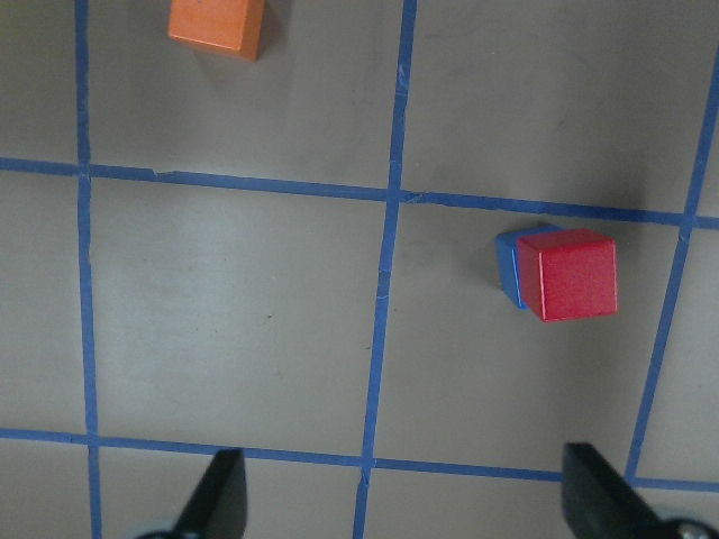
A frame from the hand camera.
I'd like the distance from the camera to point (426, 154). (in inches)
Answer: About 16 in
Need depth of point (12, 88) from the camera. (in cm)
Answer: About 40 cm
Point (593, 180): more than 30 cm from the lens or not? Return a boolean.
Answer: True
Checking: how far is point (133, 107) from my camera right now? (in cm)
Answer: About 40 cm
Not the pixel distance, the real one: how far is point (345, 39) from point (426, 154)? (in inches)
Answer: About 4 in
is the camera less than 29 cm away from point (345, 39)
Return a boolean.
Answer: False
